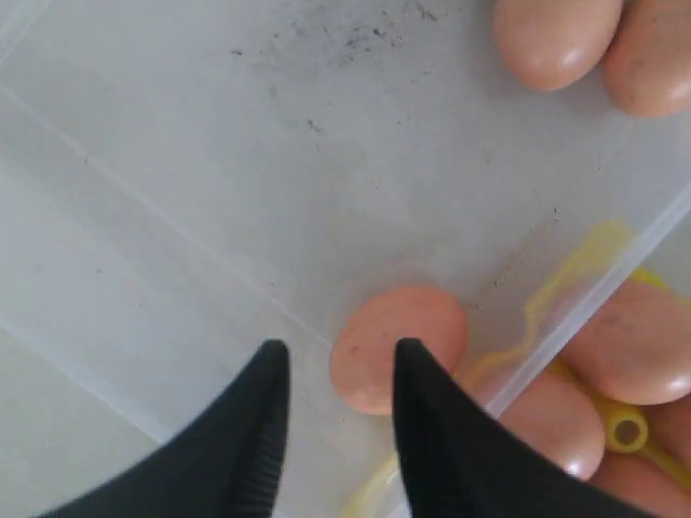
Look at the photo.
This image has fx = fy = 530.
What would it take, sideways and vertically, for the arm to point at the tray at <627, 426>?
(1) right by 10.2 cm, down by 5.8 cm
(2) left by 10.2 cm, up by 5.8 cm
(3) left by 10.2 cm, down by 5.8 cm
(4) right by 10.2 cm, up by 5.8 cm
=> 1
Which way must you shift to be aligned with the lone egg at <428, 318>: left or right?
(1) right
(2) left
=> 1
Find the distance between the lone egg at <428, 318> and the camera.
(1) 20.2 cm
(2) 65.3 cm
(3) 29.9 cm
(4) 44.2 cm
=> 1
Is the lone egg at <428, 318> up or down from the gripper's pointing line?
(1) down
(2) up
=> 1
